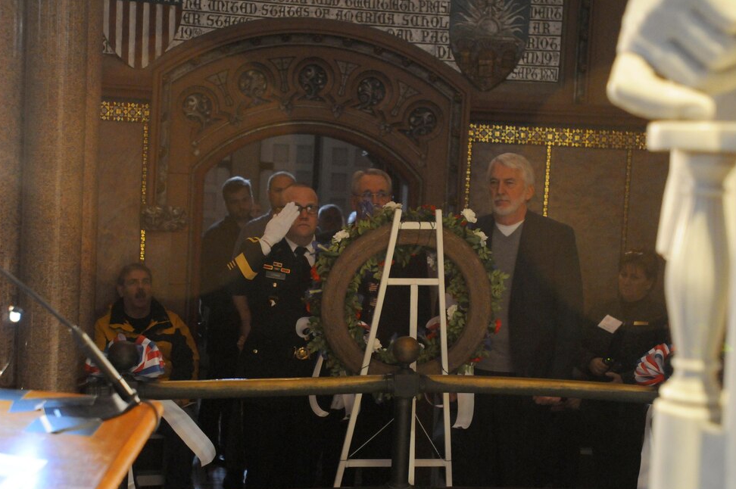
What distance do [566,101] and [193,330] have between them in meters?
3.22

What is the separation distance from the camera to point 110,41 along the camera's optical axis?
7184 millimetres

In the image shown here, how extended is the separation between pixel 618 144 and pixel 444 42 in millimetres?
1516

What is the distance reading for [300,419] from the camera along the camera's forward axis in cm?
550

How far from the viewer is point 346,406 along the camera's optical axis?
5.18m

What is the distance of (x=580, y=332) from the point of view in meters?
6.78

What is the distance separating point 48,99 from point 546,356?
324 centimetres

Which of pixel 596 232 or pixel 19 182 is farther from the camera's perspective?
pixel 596 232

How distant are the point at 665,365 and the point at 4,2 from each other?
128 inches

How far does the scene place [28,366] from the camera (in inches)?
189

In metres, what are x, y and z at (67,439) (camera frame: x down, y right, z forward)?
(0.41, -0.64, 2.15)

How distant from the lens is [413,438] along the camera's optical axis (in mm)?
4630

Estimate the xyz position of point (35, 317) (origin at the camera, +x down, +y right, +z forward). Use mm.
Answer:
(344, -1563, 4783)

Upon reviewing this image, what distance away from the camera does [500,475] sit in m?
5.54

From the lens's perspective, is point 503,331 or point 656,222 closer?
point 503,331

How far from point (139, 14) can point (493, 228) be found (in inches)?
117

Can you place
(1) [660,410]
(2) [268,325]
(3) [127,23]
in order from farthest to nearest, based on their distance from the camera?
(3) [127,23] → (2) [268,325] → (1) [660,410]

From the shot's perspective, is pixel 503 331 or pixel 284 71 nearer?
pixel 503 331

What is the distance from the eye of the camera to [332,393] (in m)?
3.21

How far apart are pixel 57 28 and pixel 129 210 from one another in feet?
8.33

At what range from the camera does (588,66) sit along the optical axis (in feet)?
24.6

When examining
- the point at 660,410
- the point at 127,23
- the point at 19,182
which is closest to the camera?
the point at 660,410

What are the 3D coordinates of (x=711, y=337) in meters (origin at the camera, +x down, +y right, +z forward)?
(0.15, 0.57, 1.66)
